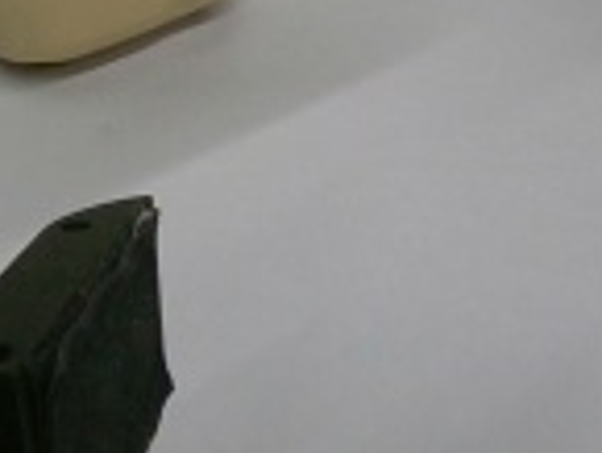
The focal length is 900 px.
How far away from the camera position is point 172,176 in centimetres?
23.7

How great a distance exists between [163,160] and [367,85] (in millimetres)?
64

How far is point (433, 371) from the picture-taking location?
192 millimetres

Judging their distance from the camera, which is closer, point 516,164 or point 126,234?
point 126,234

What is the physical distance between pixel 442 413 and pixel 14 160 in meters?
0.130

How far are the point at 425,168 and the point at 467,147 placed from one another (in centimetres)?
1.5

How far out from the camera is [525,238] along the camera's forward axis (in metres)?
0.220

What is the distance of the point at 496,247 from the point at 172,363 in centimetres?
8.2

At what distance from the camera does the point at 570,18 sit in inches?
11.48

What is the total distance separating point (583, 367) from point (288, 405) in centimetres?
6.5

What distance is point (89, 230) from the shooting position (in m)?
0.100

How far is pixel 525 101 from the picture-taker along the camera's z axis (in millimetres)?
259

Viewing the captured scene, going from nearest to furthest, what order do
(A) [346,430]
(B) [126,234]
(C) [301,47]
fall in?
(B) [126,234], (A) [346,430], (C) [301,47]

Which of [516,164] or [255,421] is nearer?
[255,421]

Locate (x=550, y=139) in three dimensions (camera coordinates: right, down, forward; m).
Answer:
(0.070, -0.024, 0.247)

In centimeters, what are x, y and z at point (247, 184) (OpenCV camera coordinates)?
(-1.3, -1.0, 23.4)

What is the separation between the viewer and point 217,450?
179 mm

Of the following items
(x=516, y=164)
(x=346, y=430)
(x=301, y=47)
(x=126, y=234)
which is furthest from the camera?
(x=301, y=47)

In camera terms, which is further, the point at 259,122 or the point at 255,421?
the point at 259,122

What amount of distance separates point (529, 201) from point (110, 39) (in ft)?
0.417

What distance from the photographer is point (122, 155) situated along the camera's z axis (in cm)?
24.2

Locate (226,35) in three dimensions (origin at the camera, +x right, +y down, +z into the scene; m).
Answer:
(-0.022, -0.058, 0.282)

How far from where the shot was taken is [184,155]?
24.2cm
